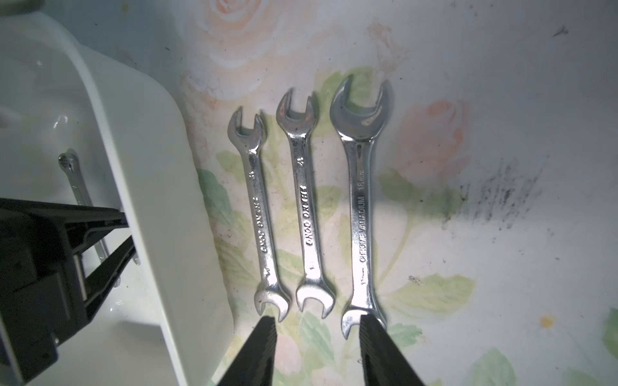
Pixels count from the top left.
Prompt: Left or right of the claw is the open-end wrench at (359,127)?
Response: right

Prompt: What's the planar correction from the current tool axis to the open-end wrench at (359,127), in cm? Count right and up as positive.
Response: (2.9, 6.4)

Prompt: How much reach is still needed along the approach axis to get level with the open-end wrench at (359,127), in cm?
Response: 7.9

